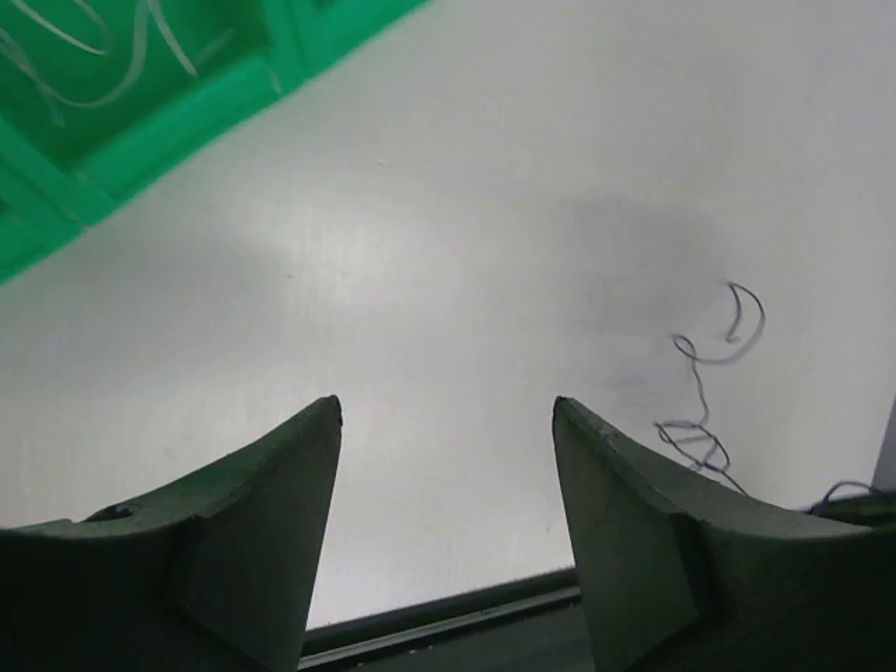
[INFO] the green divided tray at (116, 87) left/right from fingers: 6 in to the left
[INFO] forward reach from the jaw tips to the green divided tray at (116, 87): 6 in
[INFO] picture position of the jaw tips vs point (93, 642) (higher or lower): higher
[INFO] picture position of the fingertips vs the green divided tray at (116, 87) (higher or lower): lower
